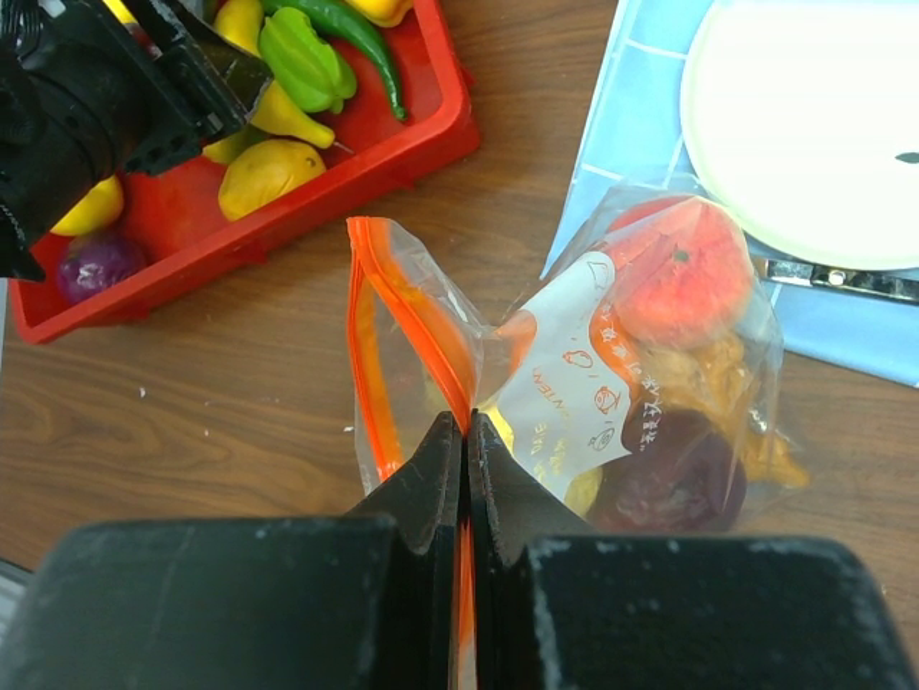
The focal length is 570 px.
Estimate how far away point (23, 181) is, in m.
0.236
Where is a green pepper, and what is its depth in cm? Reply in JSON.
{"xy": [313, 75], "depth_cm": 39.9}
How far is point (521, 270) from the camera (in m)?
0.395
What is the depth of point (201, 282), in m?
0.494
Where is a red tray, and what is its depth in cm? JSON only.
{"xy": [174, 216], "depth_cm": 50.6}
